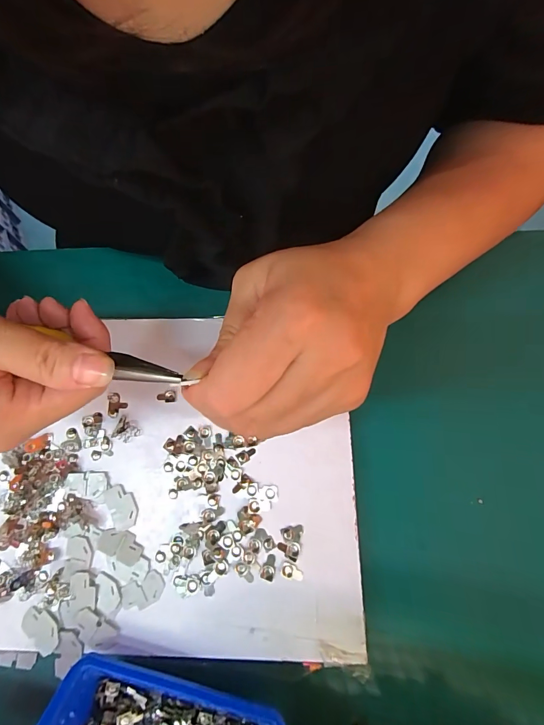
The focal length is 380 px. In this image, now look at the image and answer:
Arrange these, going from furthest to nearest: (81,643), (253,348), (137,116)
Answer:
(81,643) → (137,116) → (253,348)

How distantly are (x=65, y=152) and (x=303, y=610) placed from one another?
0.886 ft

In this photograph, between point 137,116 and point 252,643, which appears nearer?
point 137,116

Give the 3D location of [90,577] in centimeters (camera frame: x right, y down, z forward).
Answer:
(-11.1, 13.0, 22.2)

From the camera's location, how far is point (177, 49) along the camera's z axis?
0.491ft

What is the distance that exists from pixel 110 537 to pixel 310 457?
134 millimetres

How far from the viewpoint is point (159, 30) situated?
0.460 feet

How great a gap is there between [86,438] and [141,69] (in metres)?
0.211

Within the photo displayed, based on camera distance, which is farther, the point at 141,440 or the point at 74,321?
the point at 141,440

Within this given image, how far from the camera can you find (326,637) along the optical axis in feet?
0.745

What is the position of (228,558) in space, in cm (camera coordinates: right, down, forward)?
(-2.8, 11.8, 23.2)

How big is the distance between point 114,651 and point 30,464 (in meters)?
0.120

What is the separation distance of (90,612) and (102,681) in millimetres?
38

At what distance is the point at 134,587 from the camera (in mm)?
224

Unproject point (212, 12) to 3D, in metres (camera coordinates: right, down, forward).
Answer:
(-0.024, -0.138, 0.139)

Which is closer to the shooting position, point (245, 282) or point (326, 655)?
point (245, 282)

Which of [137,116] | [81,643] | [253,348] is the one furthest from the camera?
[81,643]

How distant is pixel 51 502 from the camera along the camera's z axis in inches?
9.12

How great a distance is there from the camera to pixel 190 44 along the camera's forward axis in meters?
0.149

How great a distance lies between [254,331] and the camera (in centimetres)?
13.9

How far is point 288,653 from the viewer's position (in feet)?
0.734

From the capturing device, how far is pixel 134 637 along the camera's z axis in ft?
0.721

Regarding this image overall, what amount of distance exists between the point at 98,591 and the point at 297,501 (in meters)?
0.131
